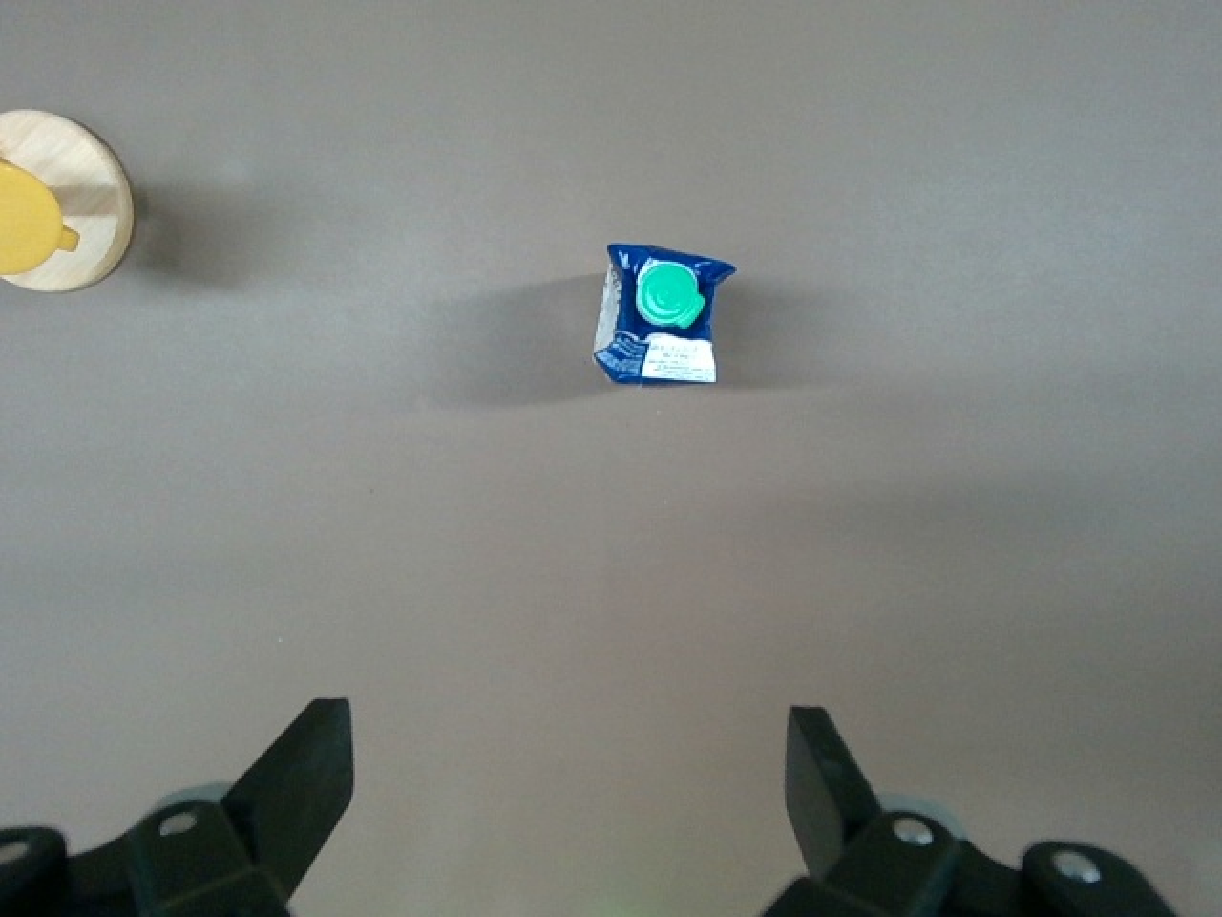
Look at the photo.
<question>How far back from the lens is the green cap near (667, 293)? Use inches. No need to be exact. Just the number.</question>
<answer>15</answer>
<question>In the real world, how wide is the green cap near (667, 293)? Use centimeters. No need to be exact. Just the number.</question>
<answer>3</answer>
